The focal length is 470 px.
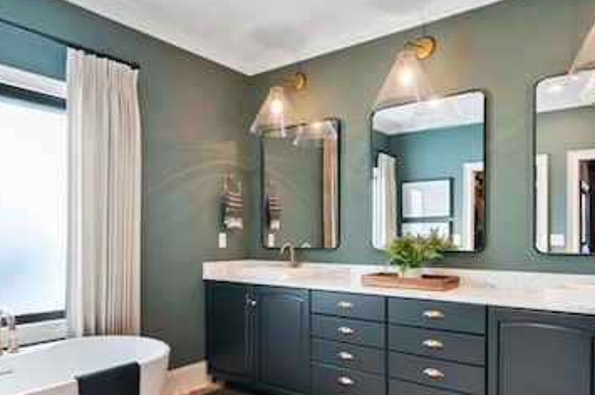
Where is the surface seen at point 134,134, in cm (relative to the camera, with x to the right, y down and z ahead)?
(-111, -42, 313)

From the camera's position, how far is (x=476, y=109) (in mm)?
3088

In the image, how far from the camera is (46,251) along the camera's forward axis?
282cm

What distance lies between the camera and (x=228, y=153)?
3997mm

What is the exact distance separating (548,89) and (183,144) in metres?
2.46

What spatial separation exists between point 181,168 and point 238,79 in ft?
3.52

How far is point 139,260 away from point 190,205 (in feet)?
2.12

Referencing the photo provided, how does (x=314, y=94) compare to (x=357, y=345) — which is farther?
(x=314, y=94)

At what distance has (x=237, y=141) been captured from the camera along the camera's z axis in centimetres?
410

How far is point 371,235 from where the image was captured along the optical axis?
350 cm

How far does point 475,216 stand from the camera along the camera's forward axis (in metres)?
3.04

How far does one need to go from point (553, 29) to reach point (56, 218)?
3.22 metres

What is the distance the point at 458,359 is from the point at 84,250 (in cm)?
228

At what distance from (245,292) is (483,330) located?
5.49 ft

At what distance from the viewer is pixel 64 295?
2857 mm

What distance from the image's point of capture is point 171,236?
347 centimetres

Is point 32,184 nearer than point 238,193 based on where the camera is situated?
Yes

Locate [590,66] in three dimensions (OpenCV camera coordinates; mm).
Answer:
(1392, -618, 2370)

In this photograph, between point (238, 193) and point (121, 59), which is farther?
point (238, 193)

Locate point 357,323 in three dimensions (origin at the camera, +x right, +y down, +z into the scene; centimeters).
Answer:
(37, 80, 288)

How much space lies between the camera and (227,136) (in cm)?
399
